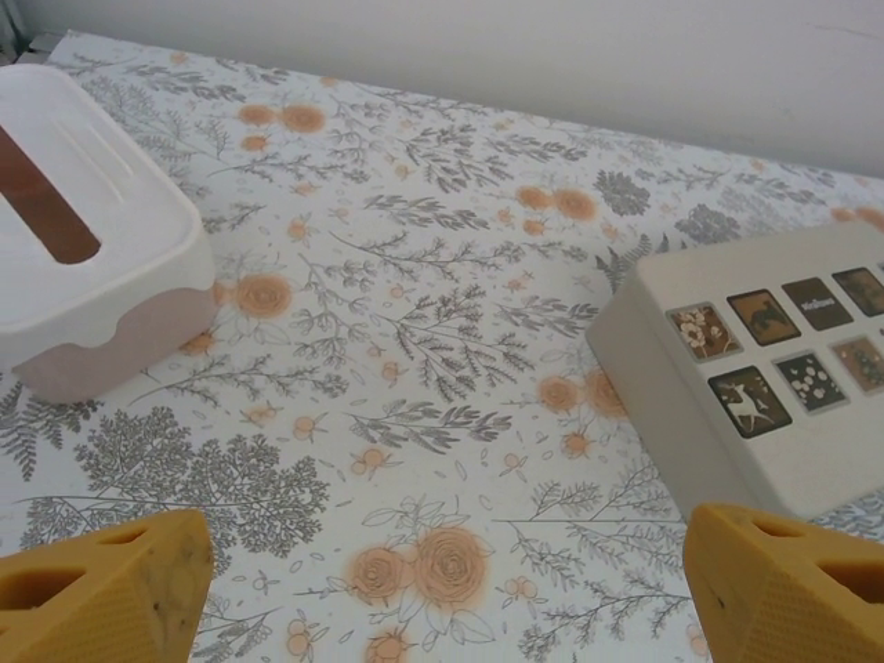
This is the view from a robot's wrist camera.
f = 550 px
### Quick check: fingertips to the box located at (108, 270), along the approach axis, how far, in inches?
7.7 in.

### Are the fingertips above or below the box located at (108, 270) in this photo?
Below.

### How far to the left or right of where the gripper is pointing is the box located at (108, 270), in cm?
Left: 17.4 cm.

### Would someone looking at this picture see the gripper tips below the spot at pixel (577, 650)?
No.

